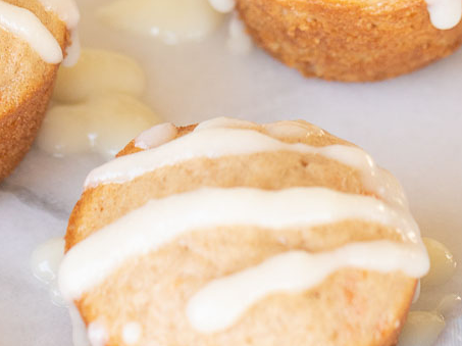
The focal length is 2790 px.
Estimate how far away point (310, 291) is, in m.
0.560
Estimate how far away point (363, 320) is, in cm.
56.3
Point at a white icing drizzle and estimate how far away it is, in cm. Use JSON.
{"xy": [224, 216], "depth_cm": 56.4}
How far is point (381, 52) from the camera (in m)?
0.639
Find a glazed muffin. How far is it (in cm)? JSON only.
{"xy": [243, 279], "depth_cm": 55.8}
